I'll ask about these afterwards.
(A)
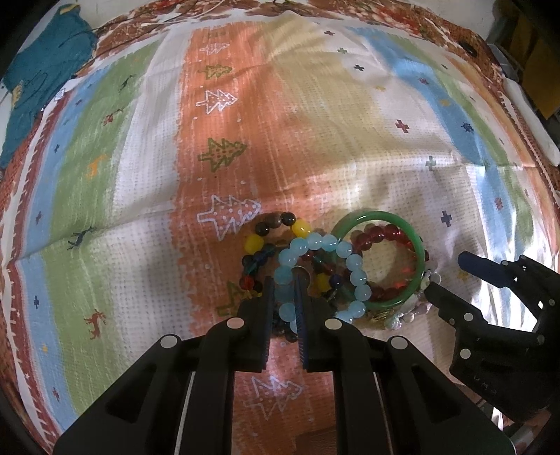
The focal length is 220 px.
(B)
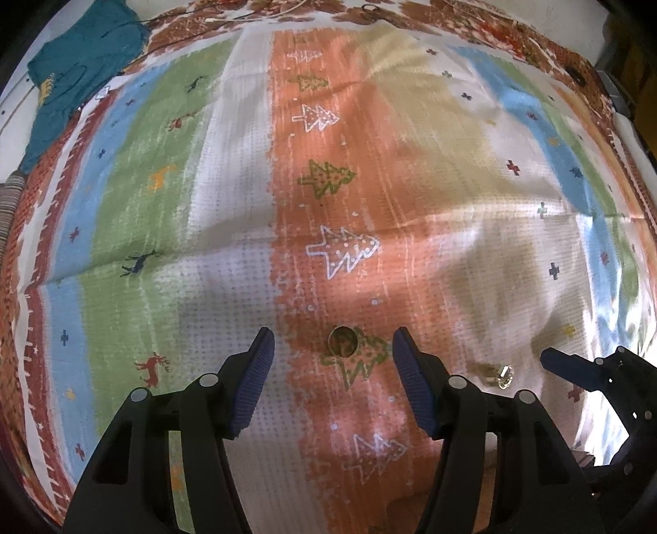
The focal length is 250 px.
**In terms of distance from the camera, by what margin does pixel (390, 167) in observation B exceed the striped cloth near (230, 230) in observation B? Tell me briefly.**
Around 25mm, I think.

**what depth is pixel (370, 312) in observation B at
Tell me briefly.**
Somewhere near 151mm.

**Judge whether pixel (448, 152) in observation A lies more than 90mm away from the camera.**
Yep.

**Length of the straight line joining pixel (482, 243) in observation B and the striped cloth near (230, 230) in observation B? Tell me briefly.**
Close to 180mm.

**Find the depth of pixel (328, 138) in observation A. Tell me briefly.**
The depth is 171mm.

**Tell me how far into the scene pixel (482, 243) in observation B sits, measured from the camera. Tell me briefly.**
The depth is 165mm.

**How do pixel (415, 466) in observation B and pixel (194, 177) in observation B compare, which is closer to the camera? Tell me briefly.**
It looks like pixel (415, 466) in observation B is nearer.

